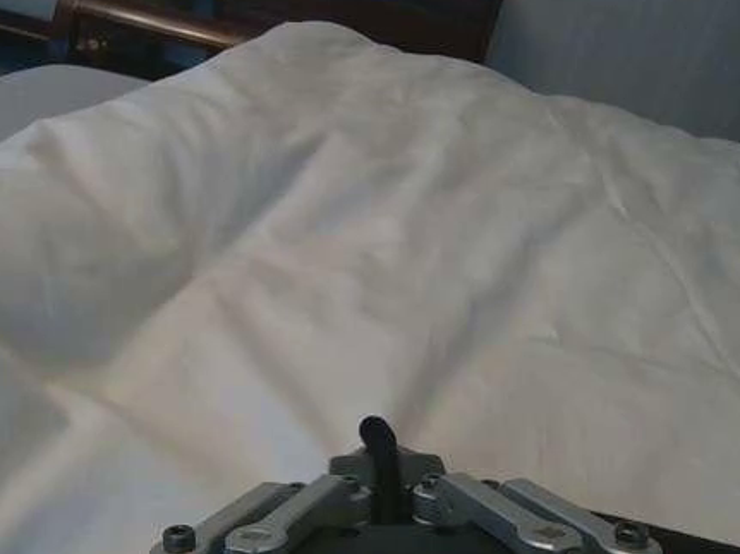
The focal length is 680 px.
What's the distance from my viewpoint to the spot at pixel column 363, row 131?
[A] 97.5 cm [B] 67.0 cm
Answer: [B] 67.0 cm
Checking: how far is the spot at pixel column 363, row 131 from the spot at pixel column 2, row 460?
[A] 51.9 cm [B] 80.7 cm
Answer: [A] 51.9 cm
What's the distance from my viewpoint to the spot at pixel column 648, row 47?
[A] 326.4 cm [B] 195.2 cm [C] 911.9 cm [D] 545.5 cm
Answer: [A] 326.4 cm
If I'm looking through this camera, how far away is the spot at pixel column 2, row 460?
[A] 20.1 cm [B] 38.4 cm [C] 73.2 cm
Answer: [A] 20.1 cm
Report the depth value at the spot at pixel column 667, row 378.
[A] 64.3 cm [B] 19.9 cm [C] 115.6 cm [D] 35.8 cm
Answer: [D] 35.8 cm
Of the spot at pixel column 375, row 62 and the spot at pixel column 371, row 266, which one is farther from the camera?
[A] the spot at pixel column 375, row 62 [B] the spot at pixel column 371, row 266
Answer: [A] the spot at pixel column 375, row 62
